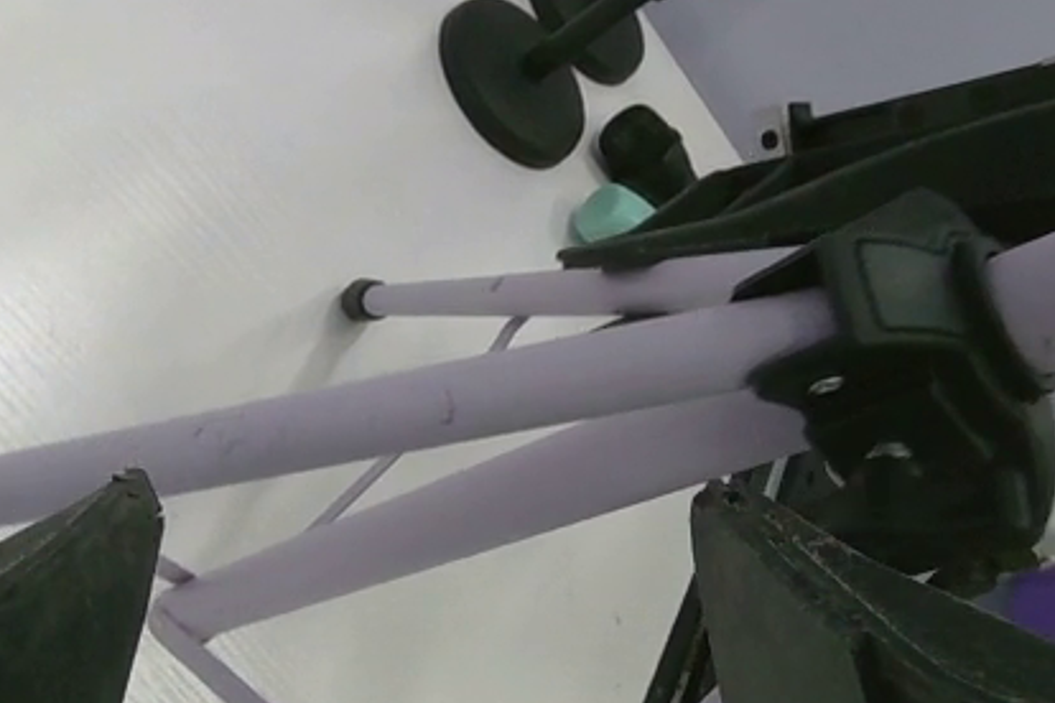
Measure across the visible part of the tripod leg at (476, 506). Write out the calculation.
Physical span ≈ 1.8 cm
Edge pixels: (466, 471), (490, 549)
Span in pixels = √((490 − 466)² + (549 − 471)²) = 82 px
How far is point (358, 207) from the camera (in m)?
0.483
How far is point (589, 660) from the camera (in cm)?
49.0
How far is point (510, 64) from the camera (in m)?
0.590
